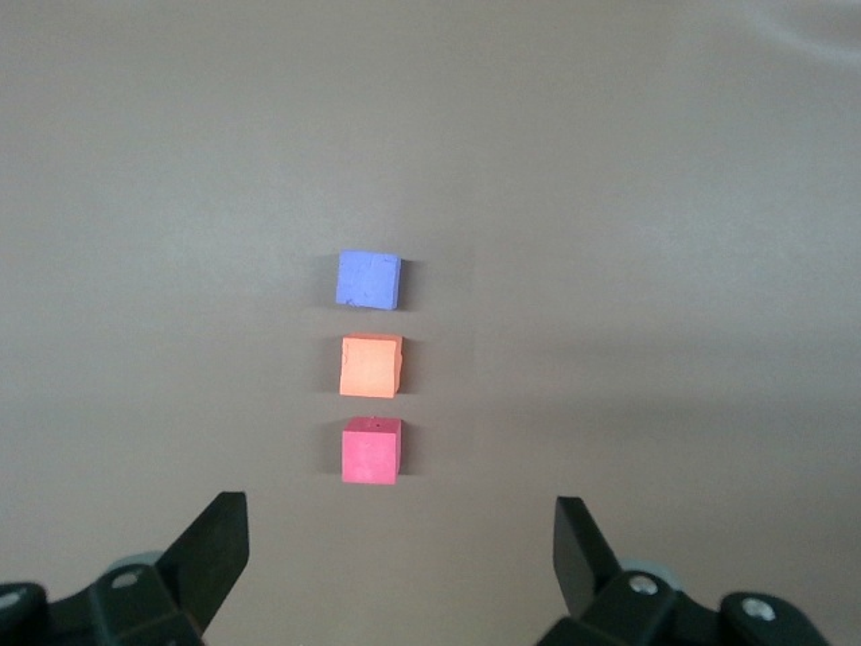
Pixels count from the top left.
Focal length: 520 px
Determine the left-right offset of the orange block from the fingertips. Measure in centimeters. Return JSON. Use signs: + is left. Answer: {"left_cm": 5.8}
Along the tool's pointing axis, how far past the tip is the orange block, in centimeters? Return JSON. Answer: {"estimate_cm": 40.3}
